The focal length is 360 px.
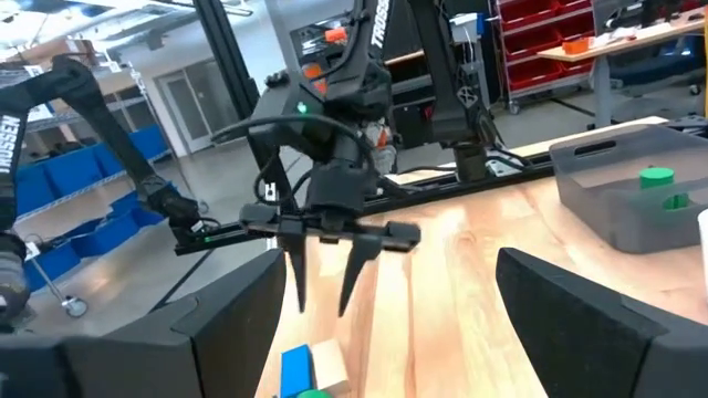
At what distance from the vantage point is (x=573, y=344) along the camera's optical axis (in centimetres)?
7.4

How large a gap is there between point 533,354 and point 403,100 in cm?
339.8

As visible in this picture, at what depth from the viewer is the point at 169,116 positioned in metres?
4.32

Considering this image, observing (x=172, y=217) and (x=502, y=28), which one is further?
(x=502, y=28)

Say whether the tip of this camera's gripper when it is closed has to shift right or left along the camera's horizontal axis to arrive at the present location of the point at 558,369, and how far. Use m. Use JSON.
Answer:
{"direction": "right", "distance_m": 0.034}

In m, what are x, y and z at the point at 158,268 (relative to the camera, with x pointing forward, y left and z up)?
(2.791, 1.548, -0.531)

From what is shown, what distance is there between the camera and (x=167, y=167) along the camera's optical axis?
394.2cm

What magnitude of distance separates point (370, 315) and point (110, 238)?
302.1cm

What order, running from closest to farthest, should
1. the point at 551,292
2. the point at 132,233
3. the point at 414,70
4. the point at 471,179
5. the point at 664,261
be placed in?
1. the point at 551,292
2. the point at 664,261
3. the point at 471,179
4. the point at 132,233
5. the point at 414,70

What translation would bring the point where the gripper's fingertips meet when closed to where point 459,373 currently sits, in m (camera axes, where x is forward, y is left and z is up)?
(0.205, -0.081, -0.134)

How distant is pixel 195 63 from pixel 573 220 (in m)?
4.72

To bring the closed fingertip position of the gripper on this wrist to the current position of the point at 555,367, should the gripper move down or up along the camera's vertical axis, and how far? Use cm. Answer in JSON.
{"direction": "down", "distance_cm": 1.9}

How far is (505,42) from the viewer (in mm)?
3376

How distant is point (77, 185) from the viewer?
2.57 meters

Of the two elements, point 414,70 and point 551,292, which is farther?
point 414,70

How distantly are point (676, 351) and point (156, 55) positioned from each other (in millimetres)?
4986

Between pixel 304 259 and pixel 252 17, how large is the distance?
5.01 metres

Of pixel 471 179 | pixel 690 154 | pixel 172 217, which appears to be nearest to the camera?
pixel 690 154

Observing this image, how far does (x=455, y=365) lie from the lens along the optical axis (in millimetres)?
322

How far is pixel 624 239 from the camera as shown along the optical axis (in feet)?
1.25

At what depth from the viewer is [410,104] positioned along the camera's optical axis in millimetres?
3320

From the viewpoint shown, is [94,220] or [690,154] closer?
[690,154]

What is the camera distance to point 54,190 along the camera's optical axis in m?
2.45

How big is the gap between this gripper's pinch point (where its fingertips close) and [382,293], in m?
0.35

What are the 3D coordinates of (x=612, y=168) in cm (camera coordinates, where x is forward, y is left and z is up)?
(51.4, -37.3, 4.6)

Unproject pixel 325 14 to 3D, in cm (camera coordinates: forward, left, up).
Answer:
(470.7, 39.4, 246.1)

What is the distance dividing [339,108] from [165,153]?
3.76m
